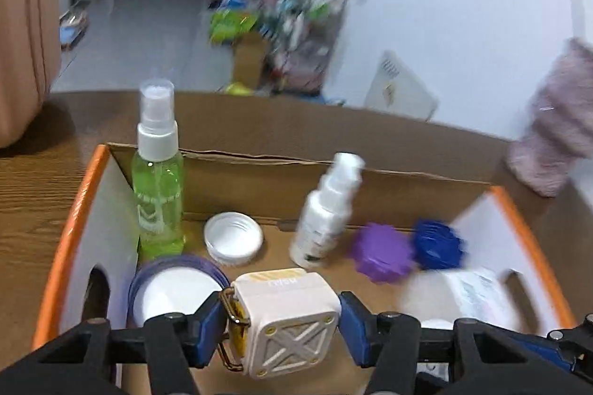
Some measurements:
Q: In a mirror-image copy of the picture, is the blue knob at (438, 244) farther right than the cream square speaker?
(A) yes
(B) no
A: (B)
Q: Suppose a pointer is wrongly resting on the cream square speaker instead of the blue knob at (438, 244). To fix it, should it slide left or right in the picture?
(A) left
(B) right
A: (B)
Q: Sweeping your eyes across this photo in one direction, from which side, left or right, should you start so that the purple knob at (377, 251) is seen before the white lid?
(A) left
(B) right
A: (B)
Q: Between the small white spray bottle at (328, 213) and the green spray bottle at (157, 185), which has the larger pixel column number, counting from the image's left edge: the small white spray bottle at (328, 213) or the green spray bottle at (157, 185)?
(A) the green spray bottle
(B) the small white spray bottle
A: (B)
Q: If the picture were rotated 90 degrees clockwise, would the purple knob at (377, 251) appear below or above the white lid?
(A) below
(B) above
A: (A)
